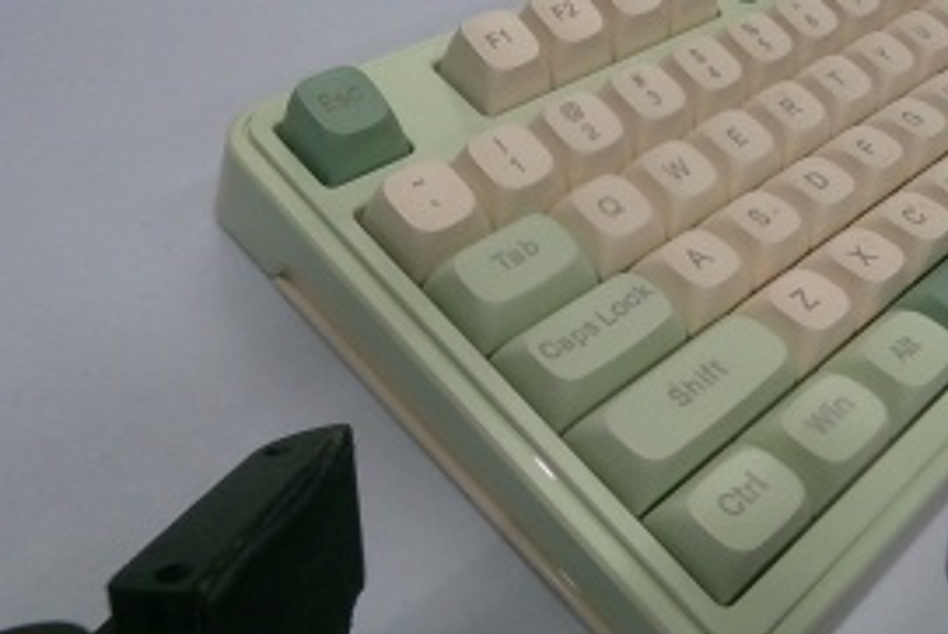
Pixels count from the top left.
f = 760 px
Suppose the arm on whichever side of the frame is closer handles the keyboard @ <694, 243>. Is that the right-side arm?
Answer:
yes
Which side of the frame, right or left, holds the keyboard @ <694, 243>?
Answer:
right
